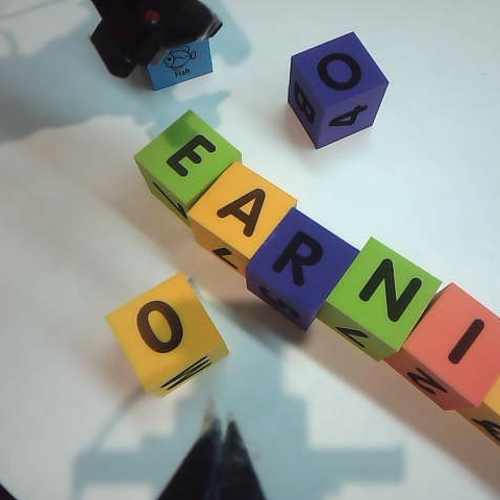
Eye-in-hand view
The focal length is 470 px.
Hey, is the blue block at pixel column 182, row 63 within 10 centimeters of your fingertips right now? Write 1 for yes and 0 for no.
0
The purple block at pixel column 338, row 85: left or right of the hand?
right
Relative to my gripper, is the green block at pixel column 379, row 299 on the left or the right?
right
Determine the axial distance between the fingertips and the purple block at pixel column 338, row 85. [centimeters] Round it.
27 centimeters
How much reach is still needed along the approach axis to get level with the green block at pixel column 379, row 299, in centimeters? Round it.
14 centimeters
